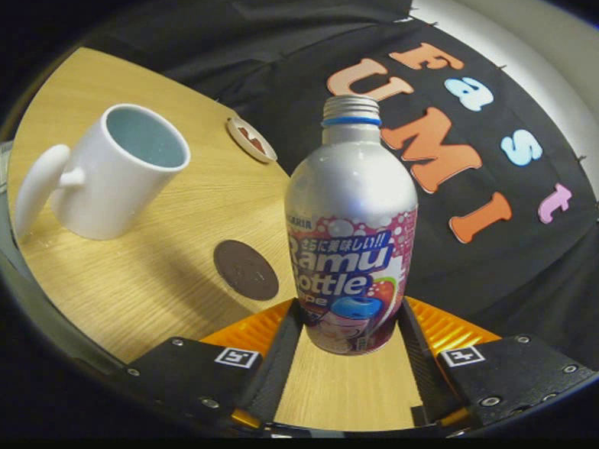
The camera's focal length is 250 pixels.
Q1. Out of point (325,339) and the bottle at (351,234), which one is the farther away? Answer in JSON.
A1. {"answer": "point (325,339)"}

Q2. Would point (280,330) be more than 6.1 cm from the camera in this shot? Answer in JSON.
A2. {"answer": true}

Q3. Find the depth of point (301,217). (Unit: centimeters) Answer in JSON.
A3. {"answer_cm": 10.3}

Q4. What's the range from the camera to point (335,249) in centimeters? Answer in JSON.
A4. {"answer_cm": 10.0}

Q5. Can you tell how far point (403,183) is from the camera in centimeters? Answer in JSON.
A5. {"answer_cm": 9.7}

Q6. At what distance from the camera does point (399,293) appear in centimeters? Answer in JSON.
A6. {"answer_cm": 11.6}

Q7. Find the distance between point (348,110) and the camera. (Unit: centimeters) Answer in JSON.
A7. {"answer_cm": 9.6}

